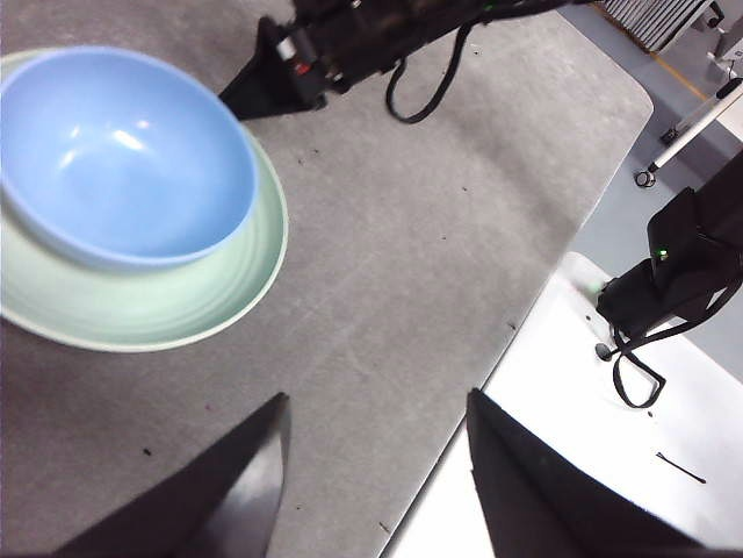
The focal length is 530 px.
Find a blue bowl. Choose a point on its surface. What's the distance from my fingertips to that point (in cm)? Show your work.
Where the fingertips would meet: at (384, 406), depth: about 12.3 cm
Blue bowl: at (130, 169), depth: about 35.2 cm
Ahead = object depth - fingertip depth = 35.2 - 12.3 = 22.9 cm
Right of the fingertips: about -16.7 cm
Down from the fingertips: about -10.3 cm
Straight-line distance = sqrt(ahead^2 + right^2 + down^2) = sqrt(22.9^2 + (-16.7)^2 + (-10.3)^2) = 30.2 cm
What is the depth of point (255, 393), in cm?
36.0
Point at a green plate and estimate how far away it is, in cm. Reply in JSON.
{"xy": [76, 305], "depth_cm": 31.6}
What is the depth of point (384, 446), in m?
0.379
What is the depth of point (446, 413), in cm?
41.3
